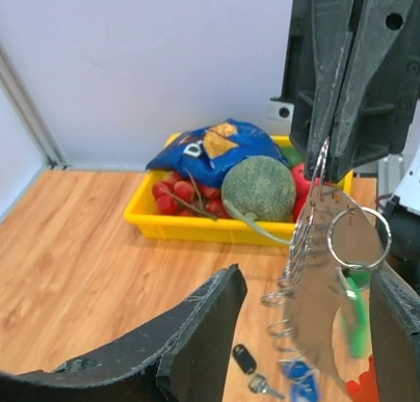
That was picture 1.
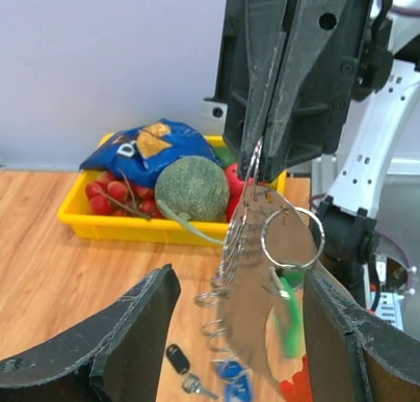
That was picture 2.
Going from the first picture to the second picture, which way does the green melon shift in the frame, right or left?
left
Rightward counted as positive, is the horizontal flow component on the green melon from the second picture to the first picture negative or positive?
positive
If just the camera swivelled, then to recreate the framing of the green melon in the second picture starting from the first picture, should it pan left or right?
right
